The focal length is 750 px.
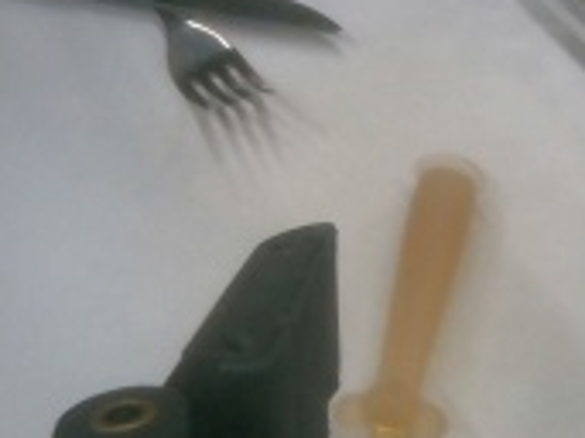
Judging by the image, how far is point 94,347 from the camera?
0.710 feet

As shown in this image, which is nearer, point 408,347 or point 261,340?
point 261,340

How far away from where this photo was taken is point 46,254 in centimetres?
23.8

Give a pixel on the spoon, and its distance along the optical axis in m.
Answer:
(412, 333), 0.186 m

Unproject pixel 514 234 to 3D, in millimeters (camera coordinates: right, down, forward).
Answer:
(65, 4, 209)

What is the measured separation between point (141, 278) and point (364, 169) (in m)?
0.073

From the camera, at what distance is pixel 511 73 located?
24.3 cm

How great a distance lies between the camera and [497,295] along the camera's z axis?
19.9 centimetres

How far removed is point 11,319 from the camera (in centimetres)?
22.7

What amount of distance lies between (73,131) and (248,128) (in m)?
0.058

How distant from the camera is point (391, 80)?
25.1cm

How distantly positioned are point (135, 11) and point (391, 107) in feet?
0.356

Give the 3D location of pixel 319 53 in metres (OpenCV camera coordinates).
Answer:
(0.011, -0.058, 0.264)

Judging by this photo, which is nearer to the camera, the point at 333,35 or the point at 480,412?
the point at 480,412

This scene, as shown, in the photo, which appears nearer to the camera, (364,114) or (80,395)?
(80,395)

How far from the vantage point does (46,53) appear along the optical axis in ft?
0.943

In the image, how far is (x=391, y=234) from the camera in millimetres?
218

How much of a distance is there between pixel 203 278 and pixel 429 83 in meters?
0.098

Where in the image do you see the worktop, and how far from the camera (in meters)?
[29,210], 0.248 meters
